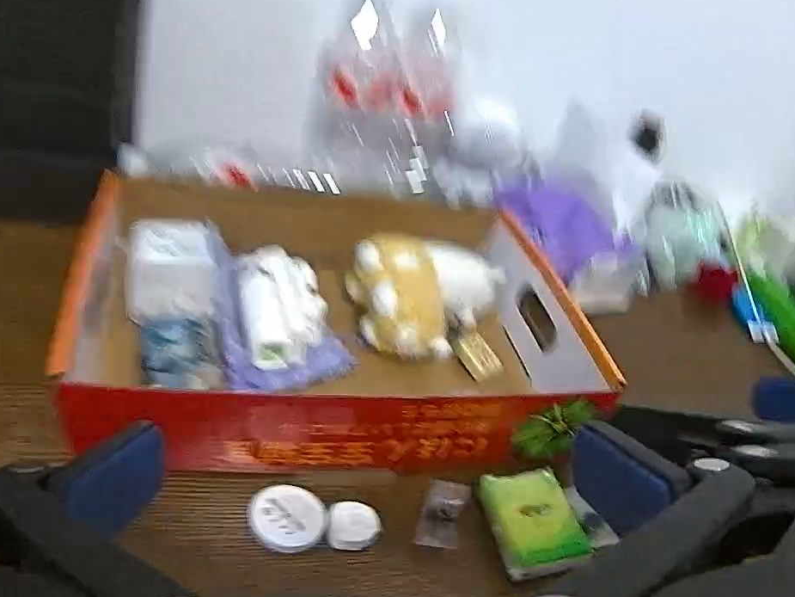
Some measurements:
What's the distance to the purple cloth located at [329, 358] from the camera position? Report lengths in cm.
Estimated at 44.1cm.

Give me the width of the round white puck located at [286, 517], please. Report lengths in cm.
Around 4.2cm across.

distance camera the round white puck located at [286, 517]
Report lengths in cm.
32.7cm.

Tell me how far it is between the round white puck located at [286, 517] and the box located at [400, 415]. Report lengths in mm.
Around 83mm.

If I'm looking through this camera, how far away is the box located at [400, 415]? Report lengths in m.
Close to 0.343m.

